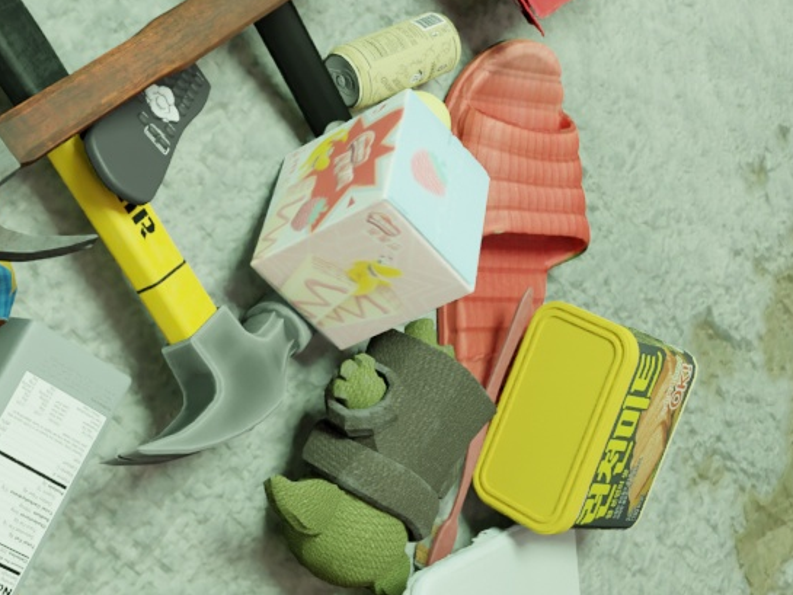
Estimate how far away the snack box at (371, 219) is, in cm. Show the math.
Edges: (268, 284), (484, 168)
Actual span ≈ 13.2 cm
Apparent span = √((484 - 268)² + (284 - 168)²) = 245 px
Focal length ≈ 1340 px
Depth = focal length × actual span / apparent span = 1340 × 13.2 / 245 = 72.2 cm
